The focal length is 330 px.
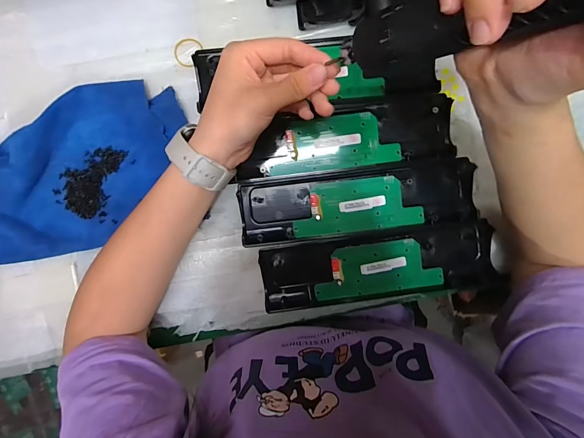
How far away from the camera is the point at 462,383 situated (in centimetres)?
25.9

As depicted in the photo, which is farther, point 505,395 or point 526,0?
point 505,395

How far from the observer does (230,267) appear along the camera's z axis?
372 mm

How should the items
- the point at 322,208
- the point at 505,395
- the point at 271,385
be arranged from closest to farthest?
the point at 505,395
the point at 271,385
the point at 322,208

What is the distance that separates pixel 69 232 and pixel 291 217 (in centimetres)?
24.2

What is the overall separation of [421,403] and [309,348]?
0.111m

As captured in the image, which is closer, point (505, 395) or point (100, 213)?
point (505, 395)

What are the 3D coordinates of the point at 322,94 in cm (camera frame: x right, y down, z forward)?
(2.5, -10.2, 27.1)

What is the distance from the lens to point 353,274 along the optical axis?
360 millimetres

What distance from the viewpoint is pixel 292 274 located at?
36.5cm

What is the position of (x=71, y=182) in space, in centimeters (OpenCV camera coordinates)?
(-23.8, -4.0, 36.0)

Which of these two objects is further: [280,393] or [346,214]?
[346,214]

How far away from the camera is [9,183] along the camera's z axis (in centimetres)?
34.2

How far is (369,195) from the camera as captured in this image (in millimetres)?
355

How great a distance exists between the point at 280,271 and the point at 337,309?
0.079m

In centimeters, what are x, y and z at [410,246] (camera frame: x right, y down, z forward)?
(12.7, 3.0, 35.6)

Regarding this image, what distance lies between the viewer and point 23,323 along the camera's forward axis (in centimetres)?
37.4

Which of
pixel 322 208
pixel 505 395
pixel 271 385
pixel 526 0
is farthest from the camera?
pixel 322 208

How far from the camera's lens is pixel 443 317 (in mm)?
1164

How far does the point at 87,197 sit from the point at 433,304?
3.706 feet

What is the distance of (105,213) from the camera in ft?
1.191

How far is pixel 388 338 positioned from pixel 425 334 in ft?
0.164

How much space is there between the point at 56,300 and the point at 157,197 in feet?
0.664
